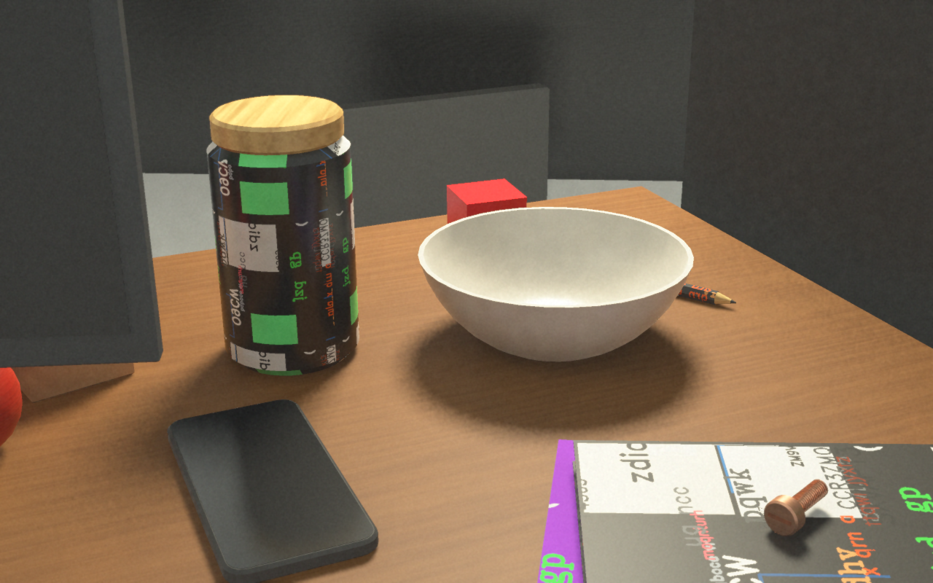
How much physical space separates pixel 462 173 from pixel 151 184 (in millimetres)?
1031

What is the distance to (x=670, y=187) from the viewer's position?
3420 mm

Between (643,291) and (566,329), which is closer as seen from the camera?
(566,329)

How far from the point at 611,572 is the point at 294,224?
27.2 cm

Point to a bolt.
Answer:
(794,509)

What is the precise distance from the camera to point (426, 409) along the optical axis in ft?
2.099

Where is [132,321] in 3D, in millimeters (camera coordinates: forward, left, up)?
(421, 117, -10)

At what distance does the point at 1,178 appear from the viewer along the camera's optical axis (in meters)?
0.397

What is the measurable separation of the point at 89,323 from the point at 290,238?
22.7 cm

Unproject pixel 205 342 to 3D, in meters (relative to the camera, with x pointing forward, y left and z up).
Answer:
(0.717, 0.155, -0.031)

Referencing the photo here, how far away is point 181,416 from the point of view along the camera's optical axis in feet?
2.083

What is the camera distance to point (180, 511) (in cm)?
55.2

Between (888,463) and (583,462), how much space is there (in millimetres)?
133

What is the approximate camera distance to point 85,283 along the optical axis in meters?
0.414

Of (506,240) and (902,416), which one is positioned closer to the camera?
(902,416)

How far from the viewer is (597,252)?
766mm

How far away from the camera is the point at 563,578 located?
1.551 ft

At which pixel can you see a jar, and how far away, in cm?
(284,232), 63.8 cm

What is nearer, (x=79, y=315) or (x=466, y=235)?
(x=79, y=315)
